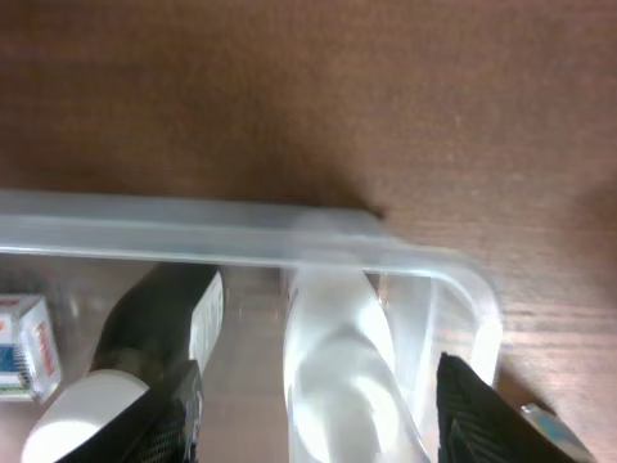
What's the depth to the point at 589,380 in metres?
0.240
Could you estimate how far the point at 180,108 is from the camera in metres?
0.194
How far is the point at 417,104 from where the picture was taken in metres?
0.199
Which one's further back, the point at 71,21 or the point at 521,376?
point at 521,376
